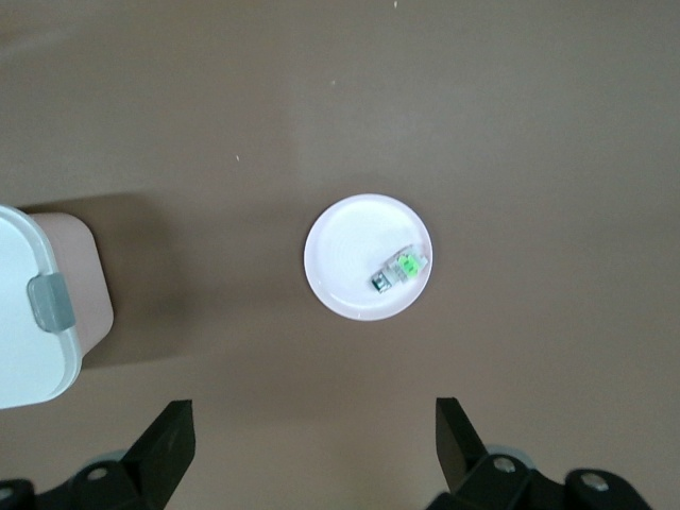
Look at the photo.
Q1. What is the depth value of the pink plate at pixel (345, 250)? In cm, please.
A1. 60.2 cm

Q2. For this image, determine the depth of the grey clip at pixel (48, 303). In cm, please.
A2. 45.1 cm

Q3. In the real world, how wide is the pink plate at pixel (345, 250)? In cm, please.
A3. 18.5 cm

